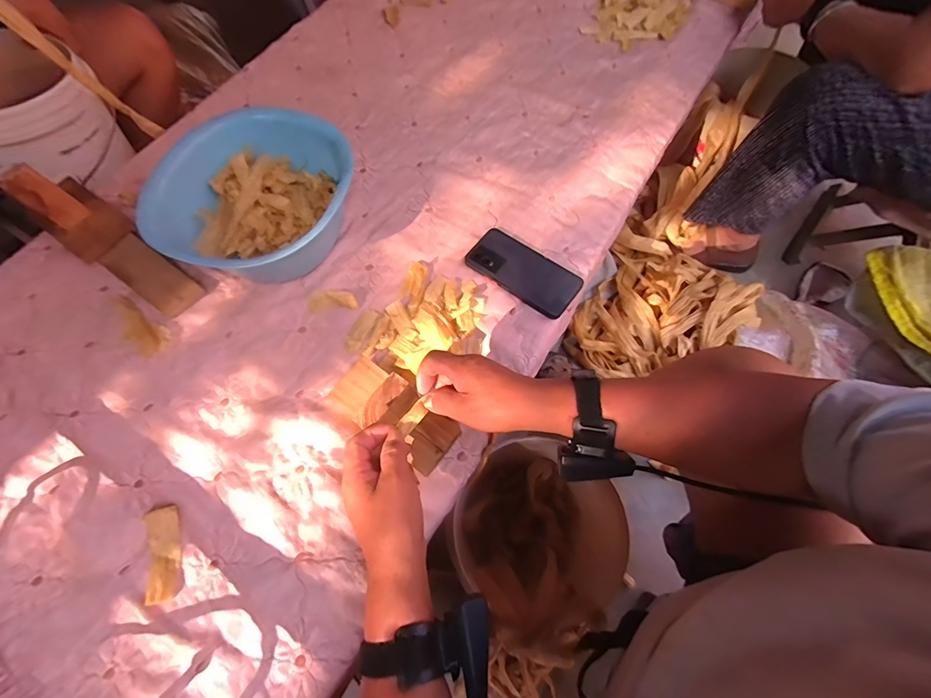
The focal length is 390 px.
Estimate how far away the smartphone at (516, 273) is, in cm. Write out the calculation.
Opposite edges: (475, 244), (572, 301)
Physical span across the line of sight ≈ 16.7 cm
Apparent span = √((572 - 475)² + (301 - 244)²) = 113 px
Distance = focal length · physical span / apparent span = 390 · 16.7 / 113 = 57.6 cm
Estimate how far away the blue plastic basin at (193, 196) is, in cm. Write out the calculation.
Opposite edges: (139, 194), (346, 194)
Physical span across the line of sight ≈ 30.1 cm
Apparent span = 346 - 139 = 207 px
Distance = focal length · physical span / apparent span = 390 · 30.1 / 207 = 56.7 cm
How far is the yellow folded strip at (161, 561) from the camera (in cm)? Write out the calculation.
Opposite edges: (162, 506), (163, 603)
Physical span across the line of sight ≈ 11.2 cm
Apparent span = √((163 - 162)² + (603 - 506)²) = 97 px
Distance = focal length · physical span / apparent span = 390 · 11.2 / 97 = 45.0 cm
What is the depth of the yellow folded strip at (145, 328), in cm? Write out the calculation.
Opposite edges: (114, 300), (167, 344)
Physical span across the line of sight ≈ 9.8 cm
Apparent span = √((167 - 114)² + (344 - 300)²) = 69 px
Distance = focal length · physical span / apparent span = 390 · 9.8 / 69 = 55.4 cm
